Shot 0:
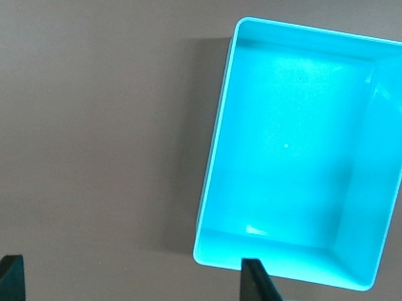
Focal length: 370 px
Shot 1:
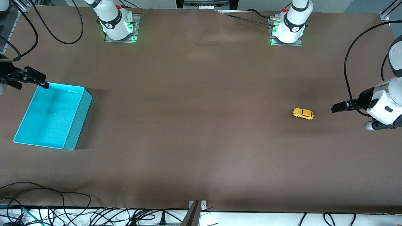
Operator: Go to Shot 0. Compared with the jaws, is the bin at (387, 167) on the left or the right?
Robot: right
